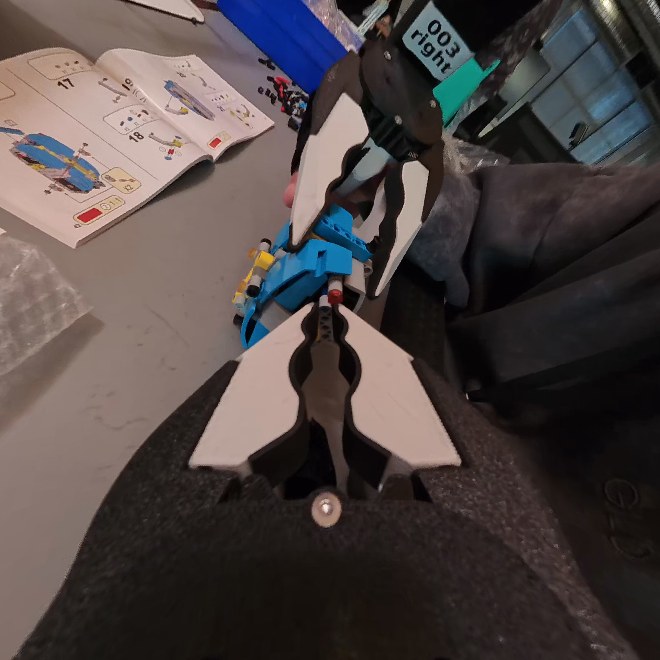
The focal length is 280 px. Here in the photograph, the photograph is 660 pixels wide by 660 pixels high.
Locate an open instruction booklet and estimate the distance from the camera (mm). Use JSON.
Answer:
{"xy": [107, 135], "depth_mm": 228}

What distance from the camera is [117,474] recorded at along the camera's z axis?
5.76 inches

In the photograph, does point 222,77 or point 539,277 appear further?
point 222,77

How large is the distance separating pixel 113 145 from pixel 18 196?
86 mm

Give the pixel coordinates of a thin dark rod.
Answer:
[324,327]

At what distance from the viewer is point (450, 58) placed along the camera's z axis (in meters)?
0.17

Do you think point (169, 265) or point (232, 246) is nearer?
point (169, 265)

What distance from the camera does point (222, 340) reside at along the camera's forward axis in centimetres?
21.5

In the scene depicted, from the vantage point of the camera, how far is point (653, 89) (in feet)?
14.10

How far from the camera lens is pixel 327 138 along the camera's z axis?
0.512 feet

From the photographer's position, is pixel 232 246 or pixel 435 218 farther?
pixel 435 218

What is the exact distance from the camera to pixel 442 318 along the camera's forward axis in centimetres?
40.6

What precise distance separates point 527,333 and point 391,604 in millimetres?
348

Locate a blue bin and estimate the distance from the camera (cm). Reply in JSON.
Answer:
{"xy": [286, 42], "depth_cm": 51.9}

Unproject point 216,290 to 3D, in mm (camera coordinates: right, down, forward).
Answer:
(-96, -33, 233)

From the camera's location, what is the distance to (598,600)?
19.5cm

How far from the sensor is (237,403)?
78mm

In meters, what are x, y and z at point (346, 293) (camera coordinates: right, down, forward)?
(0.010, -0.022, 0.161)

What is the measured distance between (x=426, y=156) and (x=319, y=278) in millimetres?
128

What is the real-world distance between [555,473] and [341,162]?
1.033 ft
